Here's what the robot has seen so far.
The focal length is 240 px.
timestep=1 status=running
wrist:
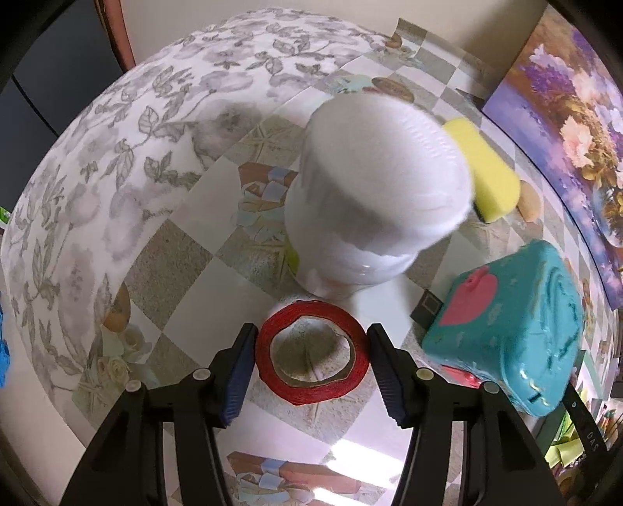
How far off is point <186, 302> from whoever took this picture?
13.4 centimetres
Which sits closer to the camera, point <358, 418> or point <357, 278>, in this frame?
Point <357, 278>
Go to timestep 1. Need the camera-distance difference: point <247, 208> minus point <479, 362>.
7.0 centimetres
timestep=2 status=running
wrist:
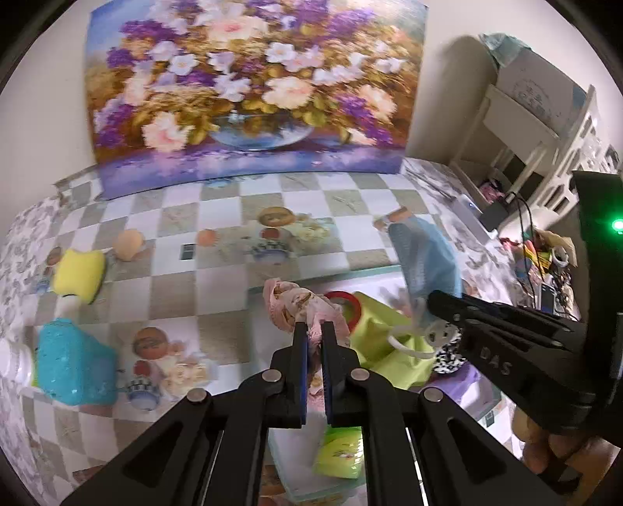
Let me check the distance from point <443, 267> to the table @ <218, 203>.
31.7 centimetres
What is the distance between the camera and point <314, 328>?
12.7 centimetres
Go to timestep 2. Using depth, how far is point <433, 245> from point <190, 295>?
26.3 centimetres
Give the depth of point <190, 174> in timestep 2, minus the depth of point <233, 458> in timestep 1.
23.3 centimetres
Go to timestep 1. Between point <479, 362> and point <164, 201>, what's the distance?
21.6 centimetres
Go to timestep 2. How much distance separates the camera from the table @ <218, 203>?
34.0 centimetres
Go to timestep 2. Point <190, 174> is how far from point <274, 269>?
23.0 centimetres
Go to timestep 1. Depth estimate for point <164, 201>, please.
14.8 centimetres
